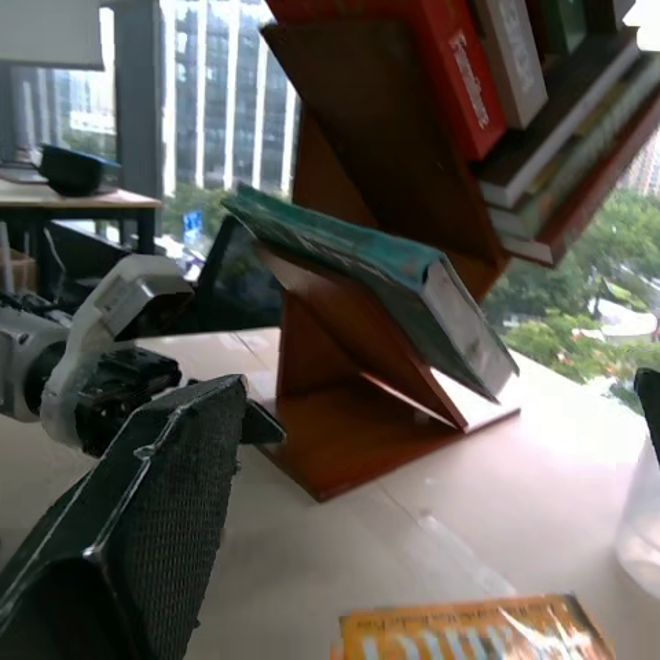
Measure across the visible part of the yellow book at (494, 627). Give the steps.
Real size ≈ 15.8 cm
Endpoints: (341, 627), (593, 627)
Size in the image = 593 - 341 = 252 px
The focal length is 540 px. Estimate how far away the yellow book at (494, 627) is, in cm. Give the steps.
Depth = focal length * real size / size in the image = 540 * 15.8 / 252 = 33.9 cm
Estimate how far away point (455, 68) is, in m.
0.30
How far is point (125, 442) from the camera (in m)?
0.07
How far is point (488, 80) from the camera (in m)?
0.32
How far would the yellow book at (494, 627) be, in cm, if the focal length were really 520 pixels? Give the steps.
Depth = focal length * real size / size in the image = 520 * 15.8 / 252 = 32.6 cm
